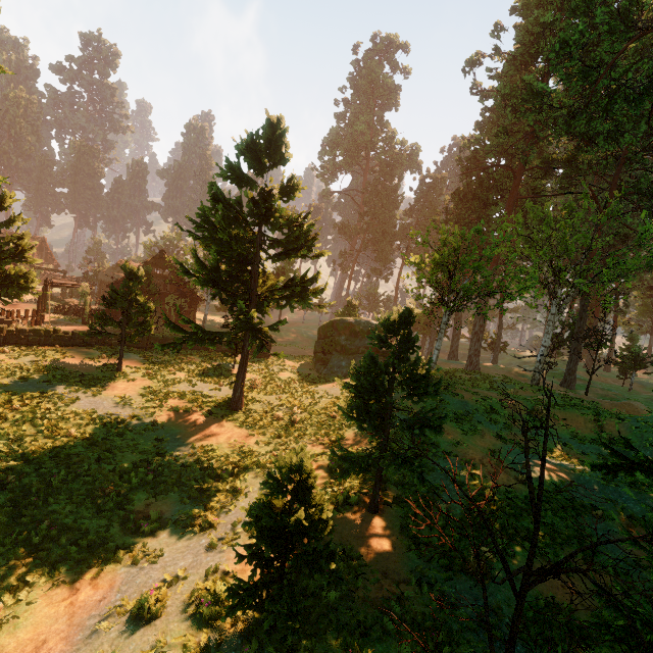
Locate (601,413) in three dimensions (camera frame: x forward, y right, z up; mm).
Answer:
(18969, 15975, -5068)

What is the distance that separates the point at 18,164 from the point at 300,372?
88117 millimetres

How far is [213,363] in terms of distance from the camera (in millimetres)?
25109

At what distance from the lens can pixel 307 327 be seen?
55.7 metres

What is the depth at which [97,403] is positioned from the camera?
15.0 meters

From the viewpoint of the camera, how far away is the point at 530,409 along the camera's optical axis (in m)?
19.6

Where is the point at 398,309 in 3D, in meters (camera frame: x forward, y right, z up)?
(9.93, 2.19, 0.51)

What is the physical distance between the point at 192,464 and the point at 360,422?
756 centimetres

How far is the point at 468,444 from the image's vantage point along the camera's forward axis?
14.4m

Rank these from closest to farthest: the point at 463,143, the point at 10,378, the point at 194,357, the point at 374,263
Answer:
1. the point at 10,378
2. the point at 194,357
3. the point at 463,143
4. the point at 374,263

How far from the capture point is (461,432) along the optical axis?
15.3m

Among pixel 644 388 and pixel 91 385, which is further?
pixel 644 388

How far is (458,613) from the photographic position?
6.74 m

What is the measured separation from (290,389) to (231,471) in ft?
31.7

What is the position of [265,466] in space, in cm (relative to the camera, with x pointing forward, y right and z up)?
(1247, -232, -536)

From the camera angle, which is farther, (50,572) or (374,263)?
(374,263)

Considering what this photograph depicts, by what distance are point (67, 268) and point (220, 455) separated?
78886 millimetres

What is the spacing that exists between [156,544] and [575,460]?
17.5 metres

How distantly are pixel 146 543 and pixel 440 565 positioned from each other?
769cm

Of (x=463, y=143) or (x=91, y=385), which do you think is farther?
(x=463, y=143)

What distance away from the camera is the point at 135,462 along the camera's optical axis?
12.1 metres

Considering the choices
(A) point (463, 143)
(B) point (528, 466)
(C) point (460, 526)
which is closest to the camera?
(B) point (528, 466)

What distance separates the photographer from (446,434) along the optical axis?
15055 millimetres
